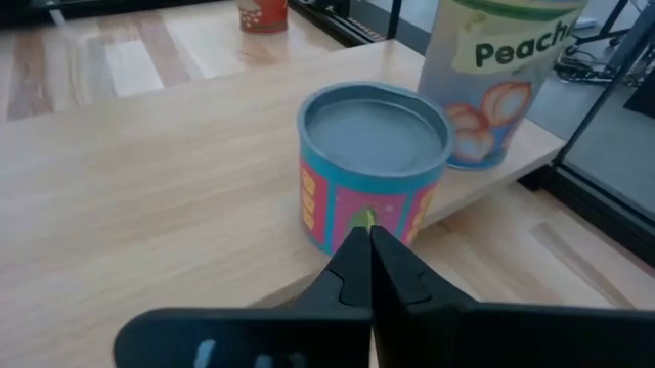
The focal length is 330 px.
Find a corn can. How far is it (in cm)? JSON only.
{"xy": [374, 176], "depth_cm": 11.9}
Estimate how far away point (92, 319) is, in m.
0.130
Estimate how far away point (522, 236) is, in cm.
23.0
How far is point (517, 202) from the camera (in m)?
0.253
